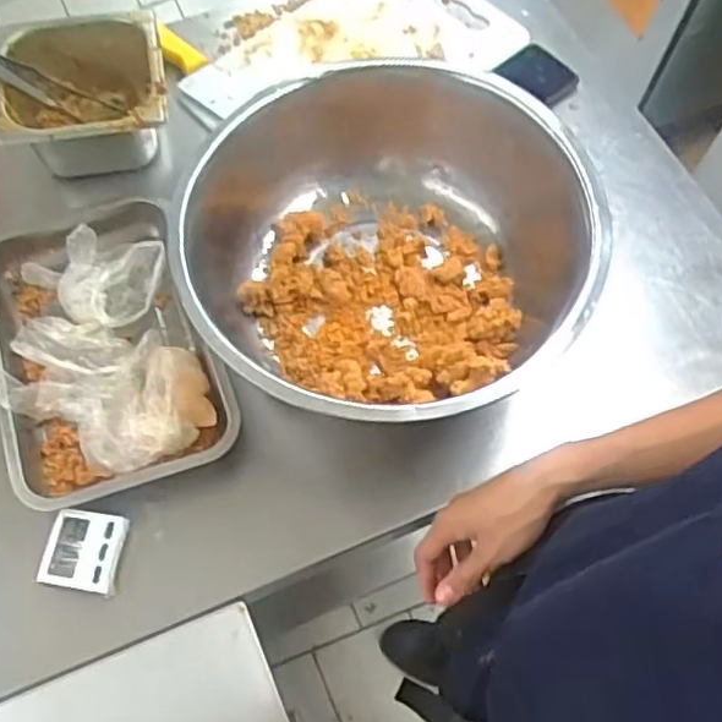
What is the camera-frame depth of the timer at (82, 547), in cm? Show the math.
Edges: (91, 511), (72, 590)
Actual span parallel to the image plane ≈ 7.3 cm
Apparent span = √((91 − 72)² + (590 − 511)²) = 81 px
Focal length ≈ 740 px
Depth = focal length × actual span / apparent span = 740 × 7.3 / 81 = 66.7 cm
